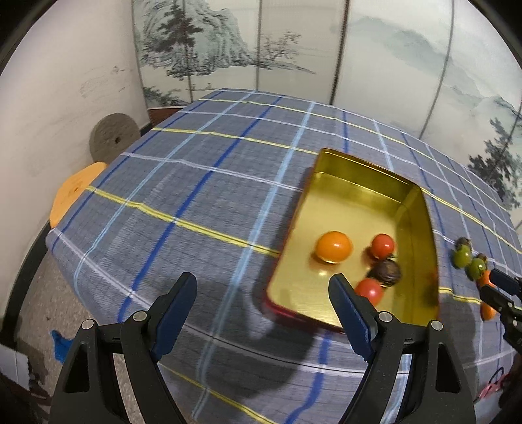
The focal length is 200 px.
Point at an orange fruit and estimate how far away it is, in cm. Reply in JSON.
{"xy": [334, 246], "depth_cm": 19.0}
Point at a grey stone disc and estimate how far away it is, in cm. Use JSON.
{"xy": [113, 137], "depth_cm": 109.1}
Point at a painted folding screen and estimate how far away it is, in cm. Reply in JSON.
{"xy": [294, 49], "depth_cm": 71.3}
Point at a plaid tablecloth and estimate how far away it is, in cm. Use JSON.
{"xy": [202, 196], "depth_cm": 26.8}
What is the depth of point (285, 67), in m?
0.820
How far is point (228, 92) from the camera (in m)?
0.582
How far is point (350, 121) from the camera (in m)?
0.477
